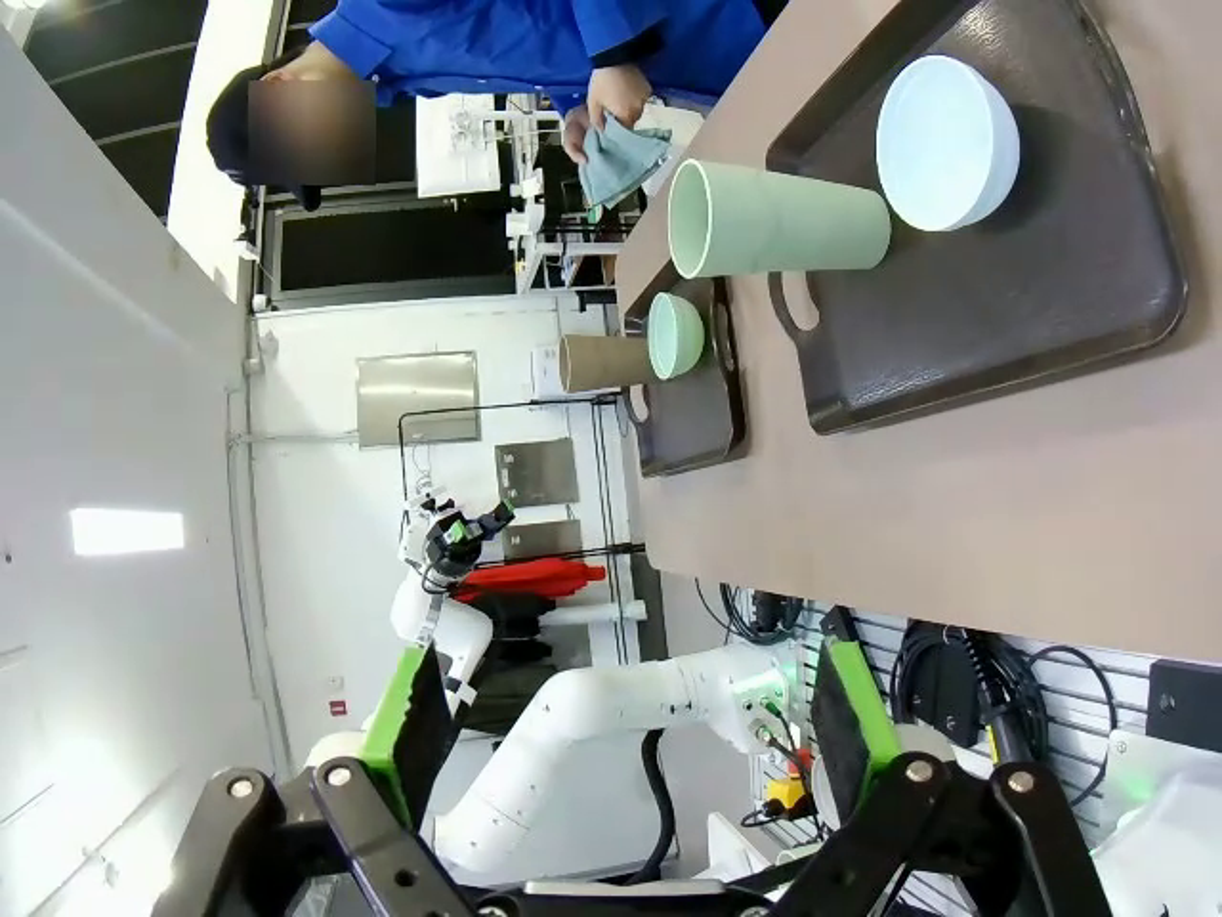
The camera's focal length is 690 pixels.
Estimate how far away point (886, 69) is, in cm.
45.2
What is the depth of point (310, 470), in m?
3.920
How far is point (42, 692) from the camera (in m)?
1.539
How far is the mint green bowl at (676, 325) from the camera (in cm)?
86.7
